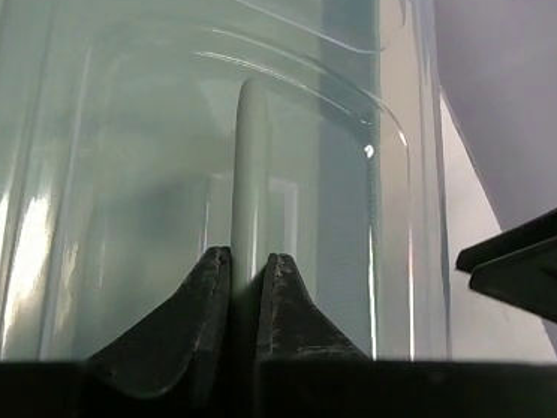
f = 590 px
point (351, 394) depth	3.4 cm.
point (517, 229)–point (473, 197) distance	29.4 cm.
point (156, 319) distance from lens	9.8 cm.
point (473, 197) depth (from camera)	62.6 cm.
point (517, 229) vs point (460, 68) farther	Point (460, 68).
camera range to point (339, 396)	3.4 cm.
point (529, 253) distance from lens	29.3 cm.
